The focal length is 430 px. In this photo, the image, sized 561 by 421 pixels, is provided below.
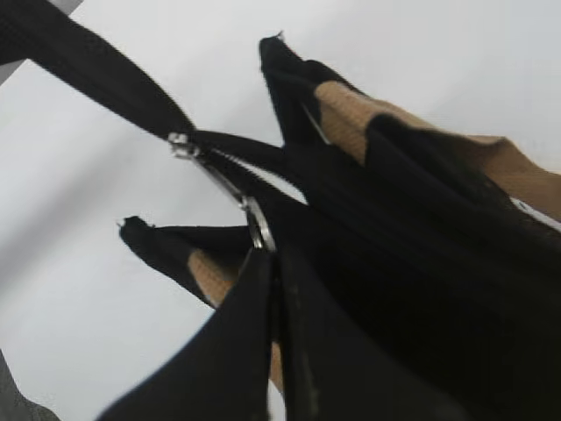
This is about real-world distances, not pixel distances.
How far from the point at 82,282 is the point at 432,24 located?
1.277ft

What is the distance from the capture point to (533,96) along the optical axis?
301 millimetres

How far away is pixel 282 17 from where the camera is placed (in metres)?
0.424

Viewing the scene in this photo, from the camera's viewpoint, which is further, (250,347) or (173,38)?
(173,38)

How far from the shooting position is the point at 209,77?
436 millimetres

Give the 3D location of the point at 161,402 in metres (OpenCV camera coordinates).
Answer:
(-0.016, 0.028, 0.058)

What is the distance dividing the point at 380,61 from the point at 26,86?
46.6cm

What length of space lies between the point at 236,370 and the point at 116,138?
0.441 metres

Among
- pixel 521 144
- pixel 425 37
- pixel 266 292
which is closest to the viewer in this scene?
pixel 266 292

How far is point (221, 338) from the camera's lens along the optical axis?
0.077 m

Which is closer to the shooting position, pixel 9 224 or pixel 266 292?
pixel 266 292

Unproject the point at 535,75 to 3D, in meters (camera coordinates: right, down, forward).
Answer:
(0.178, -0.084, 0.305)

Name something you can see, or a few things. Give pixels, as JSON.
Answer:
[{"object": "ring", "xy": [255, 222]}]

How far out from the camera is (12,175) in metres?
0.515

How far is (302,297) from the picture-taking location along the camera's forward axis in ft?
0.297

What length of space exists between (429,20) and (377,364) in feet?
1.147

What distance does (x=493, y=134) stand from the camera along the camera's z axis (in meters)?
0.304

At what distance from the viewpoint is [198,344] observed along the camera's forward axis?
0.246ft
